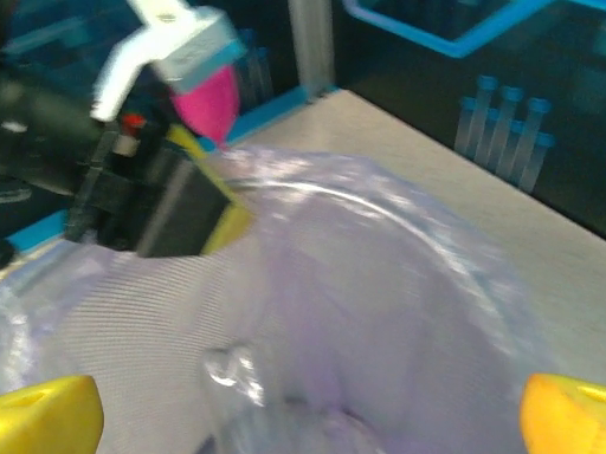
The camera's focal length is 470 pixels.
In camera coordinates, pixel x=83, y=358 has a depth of 0.256 meters.
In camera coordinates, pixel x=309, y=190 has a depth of 0.262 meters.
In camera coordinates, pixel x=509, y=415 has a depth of 0.198 meters.
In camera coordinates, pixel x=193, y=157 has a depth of 0.241 meters.
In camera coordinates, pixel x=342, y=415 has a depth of 0.425 meters.
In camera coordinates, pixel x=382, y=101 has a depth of 0.770 meters.
